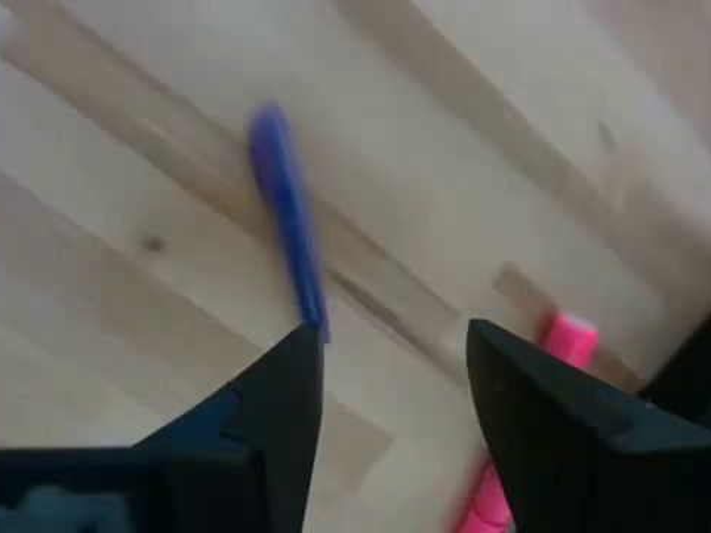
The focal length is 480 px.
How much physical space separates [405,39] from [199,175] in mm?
85

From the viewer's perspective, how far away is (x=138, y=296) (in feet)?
0.56

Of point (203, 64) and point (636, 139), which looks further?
point (636, 139)

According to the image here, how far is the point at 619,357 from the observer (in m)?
0.21

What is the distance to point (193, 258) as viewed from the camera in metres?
0.17

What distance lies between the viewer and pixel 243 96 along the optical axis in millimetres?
161

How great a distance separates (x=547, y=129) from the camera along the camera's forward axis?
7.06 inches

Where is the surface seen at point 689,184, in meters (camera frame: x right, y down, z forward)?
(0.136, -0.033, 0.193)

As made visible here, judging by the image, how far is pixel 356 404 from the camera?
194 mm

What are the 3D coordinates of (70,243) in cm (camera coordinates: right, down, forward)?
(-9.7, -0.8, 16.4)

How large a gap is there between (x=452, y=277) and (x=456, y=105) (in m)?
0.06

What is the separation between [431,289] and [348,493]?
0.09m

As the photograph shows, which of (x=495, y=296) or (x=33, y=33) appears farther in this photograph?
(x=495, y=296)

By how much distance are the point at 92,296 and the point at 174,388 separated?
0.145 ft

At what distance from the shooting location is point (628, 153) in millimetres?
186

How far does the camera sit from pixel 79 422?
0.587 feet

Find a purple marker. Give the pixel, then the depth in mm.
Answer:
(286, 221), 171 mm
